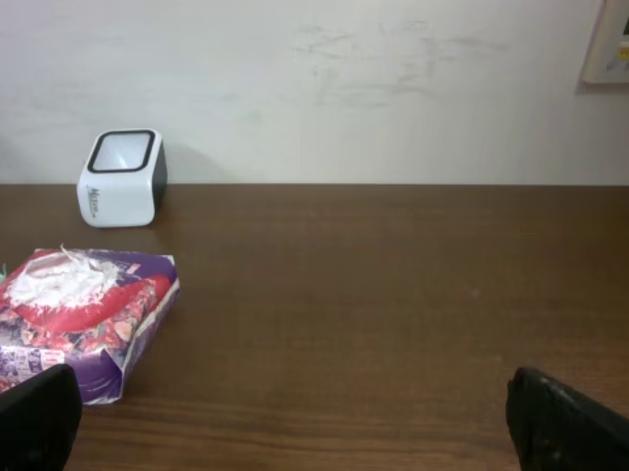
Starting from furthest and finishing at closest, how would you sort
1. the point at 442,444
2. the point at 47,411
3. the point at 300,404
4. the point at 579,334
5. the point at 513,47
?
1. the point at 513,47
2. the point at 579,334
3. the point at 300,404
4. the point at 442,444
5. the point at 47,411

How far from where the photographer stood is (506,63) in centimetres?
55.1

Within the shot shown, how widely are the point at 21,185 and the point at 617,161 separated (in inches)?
34.65

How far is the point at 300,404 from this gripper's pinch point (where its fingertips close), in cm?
21.6

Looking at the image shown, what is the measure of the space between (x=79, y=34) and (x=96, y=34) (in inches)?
0.91

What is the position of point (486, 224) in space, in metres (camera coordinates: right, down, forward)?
(0.208, -0.014, 0.527)

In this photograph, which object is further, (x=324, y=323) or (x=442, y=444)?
(x=324, y=323)

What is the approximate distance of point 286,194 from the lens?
0.60 metres

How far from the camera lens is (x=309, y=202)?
577 millimetres

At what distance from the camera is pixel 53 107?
0.58 metres

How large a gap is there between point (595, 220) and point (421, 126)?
0.796 ft

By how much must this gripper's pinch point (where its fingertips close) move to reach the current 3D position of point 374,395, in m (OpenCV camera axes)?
(0.048, 0.079, 0.208)

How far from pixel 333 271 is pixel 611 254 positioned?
30.0cm

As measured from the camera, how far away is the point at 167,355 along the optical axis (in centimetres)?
33.0

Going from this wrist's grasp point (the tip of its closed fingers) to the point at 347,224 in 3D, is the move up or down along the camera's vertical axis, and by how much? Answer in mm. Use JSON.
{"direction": "up", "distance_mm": 48}

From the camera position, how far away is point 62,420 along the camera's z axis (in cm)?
8.6

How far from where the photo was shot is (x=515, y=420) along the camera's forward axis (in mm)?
94

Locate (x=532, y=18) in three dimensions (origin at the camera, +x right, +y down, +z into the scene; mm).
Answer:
(263, -262, 526)

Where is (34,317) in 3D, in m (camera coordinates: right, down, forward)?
(-0.191, 0.056, 0.277)

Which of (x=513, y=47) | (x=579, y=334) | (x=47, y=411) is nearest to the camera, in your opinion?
(x=47, y=411)

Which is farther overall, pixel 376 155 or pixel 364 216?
pixel 376 155

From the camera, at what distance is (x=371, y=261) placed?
45.4cm

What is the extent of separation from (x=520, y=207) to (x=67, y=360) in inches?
21.13

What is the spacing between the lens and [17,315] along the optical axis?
278 mm

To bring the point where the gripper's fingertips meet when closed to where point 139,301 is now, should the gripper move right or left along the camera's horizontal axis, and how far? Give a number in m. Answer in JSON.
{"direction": "left", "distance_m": 0.123}

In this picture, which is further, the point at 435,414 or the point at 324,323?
the point at 324,323

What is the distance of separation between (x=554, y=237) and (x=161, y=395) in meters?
0.45
